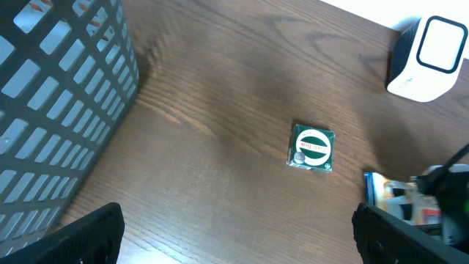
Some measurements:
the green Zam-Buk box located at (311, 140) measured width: 0.07 metres
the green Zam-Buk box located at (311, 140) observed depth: 0.37 metres
